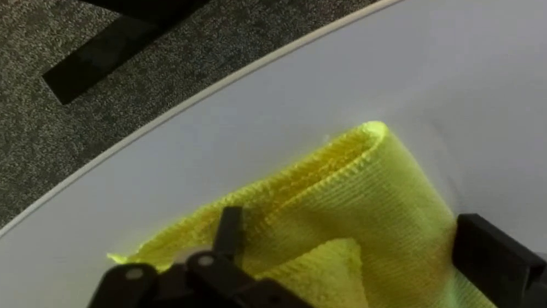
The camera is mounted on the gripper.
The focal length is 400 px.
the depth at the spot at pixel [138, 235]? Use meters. 0.167 m
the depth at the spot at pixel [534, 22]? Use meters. 0.138 m
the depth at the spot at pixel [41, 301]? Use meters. 0.178 m
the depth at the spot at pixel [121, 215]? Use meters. 0.166 m
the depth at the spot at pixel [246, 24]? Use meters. 0.864 m
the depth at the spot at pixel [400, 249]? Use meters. 0.145 m
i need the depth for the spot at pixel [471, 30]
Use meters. 0.141 m
